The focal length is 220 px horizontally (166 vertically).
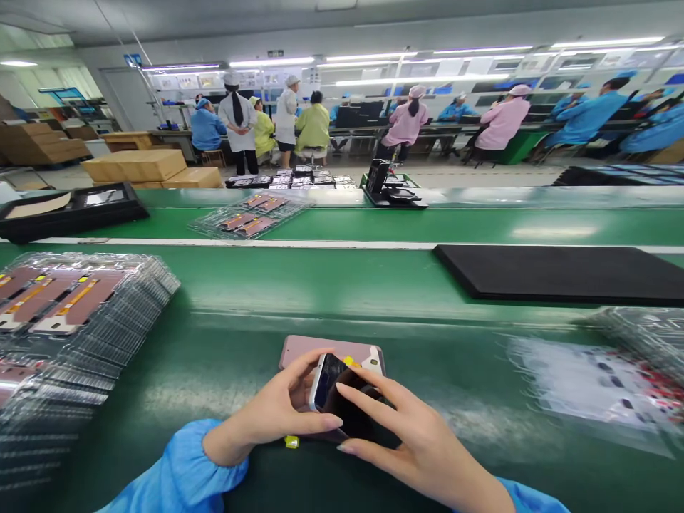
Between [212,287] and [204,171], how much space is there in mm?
1940

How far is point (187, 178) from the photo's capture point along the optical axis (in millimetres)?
1662

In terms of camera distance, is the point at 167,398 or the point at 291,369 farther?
the point at 167,398

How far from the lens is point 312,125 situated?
3.066 m

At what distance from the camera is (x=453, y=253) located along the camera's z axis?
680mm

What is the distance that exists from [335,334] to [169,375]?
299 millimetres

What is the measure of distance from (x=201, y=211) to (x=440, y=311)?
894mm

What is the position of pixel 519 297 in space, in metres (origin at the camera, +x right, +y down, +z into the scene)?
(0.366, 0.117, 0.602)

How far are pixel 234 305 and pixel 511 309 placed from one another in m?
0.582

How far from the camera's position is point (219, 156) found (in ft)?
10.453

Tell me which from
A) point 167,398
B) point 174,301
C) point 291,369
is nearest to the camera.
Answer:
point 291,369

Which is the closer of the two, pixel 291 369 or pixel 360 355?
pixel 291 369

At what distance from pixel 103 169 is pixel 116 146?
10.124 ft

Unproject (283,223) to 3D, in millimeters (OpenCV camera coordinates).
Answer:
(-207, -155, 771)

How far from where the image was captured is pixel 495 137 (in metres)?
3.718

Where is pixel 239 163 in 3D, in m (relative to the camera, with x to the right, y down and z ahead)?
(-1.511, -1.860, 3.106)

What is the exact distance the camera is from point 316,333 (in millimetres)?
423

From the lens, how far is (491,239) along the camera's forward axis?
840mm

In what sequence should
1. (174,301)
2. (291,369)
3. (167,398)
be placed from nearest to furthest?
(291,369) → (167,398) → (174,301)

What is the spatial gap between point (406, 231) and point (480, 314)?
1.331 feet

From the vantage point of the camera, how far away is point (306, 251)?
660 mm

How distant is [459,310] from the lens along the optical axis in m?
0.544
